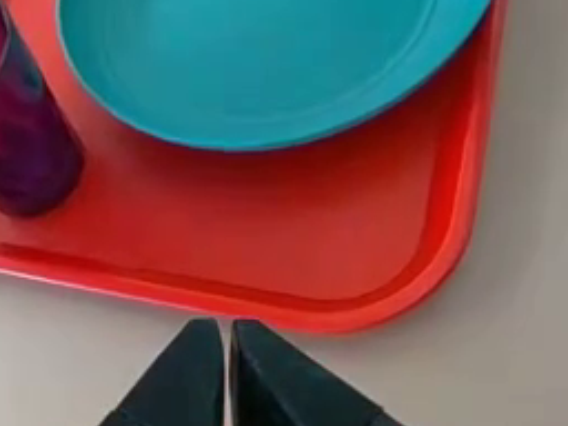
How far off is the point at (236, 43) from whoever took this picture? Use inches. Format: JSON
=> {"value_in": 16.3}
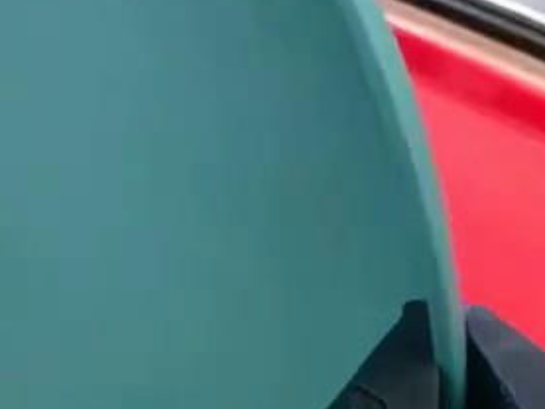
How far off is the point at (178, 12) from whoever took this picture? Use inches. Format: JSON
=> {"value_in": 5.0}
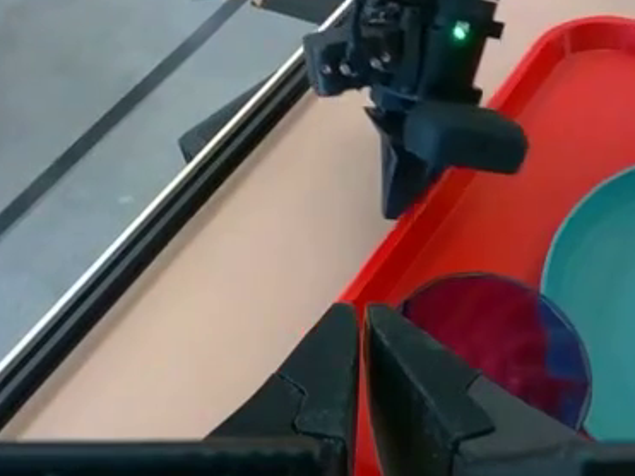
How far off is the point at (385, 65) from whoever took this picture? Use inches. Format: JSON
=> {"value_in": 12.5}
